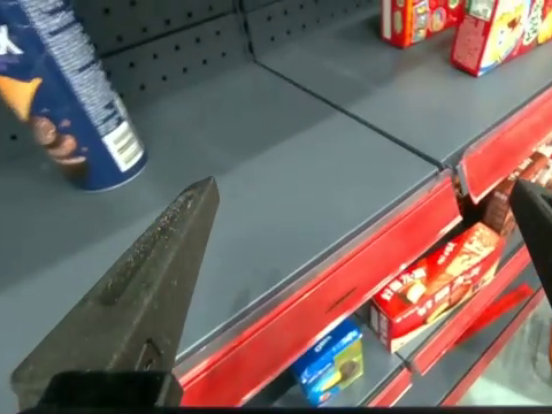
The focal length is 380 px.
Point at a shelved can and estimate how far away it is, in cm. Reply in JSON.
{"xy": [64, 92], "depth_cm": 25.1}
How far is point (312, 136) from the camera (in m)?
0.34
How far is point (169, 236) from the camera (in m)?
0.10
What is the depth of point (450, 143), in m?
0.32
